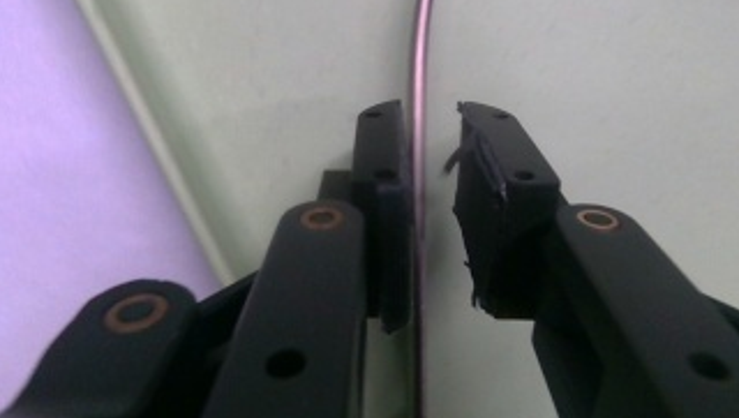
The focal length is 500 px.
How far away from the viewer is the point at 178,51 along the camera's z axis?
10.6cm

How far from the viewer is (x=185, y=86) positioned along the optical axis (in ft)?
0.349

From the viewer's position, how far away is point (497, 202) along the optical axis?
8.0 cm

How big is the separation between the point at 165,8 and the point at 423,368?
96 millimetres

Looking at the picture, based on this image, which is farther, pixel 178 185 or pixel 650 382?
pixel 178 185

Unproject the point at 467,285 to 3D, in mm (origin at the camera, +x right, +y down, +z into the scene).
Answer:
(23, 18, 115)

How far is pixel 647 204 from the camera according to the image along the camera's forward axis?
0.401 feet

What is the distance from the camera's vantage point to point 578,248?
0.071m

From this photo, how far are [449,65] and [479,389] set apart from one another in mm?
75

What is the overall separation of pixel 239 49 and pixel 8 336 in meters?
0.075

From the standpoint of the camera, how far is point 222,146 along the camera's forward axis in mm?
108

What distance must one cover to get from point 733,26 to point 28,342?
184mm

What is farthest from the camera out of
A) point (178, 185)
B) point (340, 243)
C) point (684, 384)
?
point (178, 185)

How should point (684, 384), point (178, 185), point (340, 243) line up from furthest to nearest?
point (178, 185)
point (340, 243)
point (684, 384)

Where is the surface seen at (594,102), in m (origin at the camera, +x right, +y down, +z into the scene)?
(0.056, -0.026, 0.120)

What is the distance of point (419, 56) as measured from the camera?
0.113m

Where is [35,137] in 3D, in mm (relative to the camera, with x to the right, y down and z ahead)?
(-68, -15, 106)

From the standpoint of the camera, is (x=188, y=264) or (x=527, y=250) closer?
(x=527, y=250)

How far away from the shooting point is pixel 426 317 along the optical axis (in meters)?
0.114

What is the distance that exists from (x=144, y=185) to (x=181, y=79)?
0.078ft

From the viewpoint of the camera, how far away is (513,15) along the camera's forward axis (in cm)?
11.7

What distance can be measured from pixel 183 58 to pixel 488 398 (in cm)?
10.1
